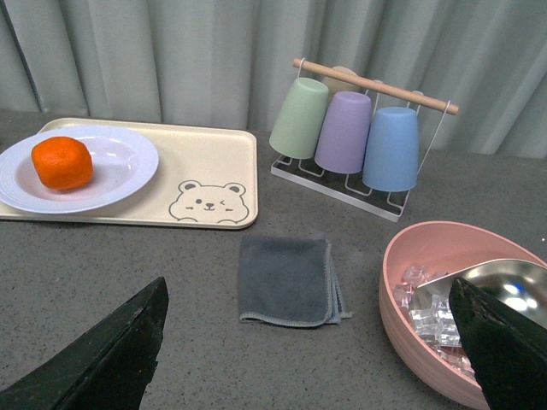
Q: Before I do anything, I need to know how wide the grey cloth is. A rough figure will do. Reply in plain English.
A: Edge to edge, the grey cloth spans 5 inches.
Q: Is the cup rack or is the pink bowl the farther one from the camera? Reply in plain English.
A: Measured from the camera, the farther of the cup rack and the pink bowl is the cup rack.
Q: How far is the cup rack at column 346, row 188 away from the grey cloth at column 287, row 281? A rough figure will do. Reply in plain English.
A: Measured in 3D, the distance from the cup rack at column 346, row 188 to the grey cloth at column 287, row 281 is 9 inches.
